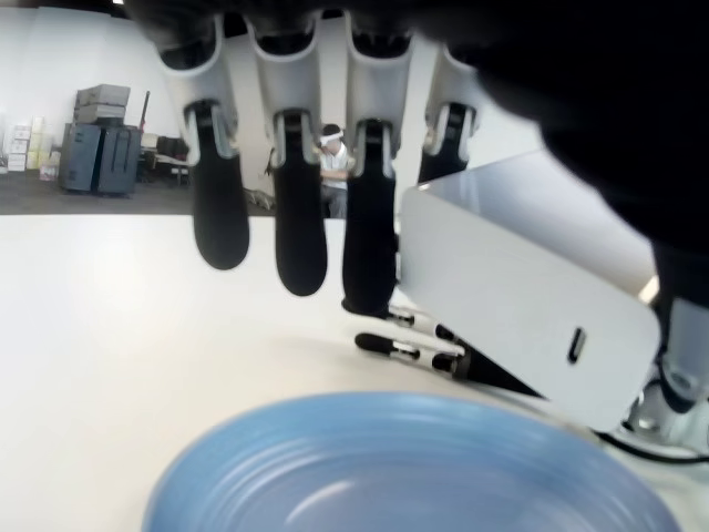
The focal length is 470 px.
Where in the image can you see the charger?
(522, 315)

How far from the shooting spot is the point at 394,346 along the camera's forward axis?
0.245 meters

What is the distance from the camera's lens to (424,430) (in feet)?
0.535

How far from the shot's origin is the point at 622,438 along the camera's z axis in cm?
17.3

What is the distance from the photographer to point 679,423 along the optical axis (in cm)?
15.8

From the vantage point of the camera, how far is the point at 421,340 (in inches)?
10.05
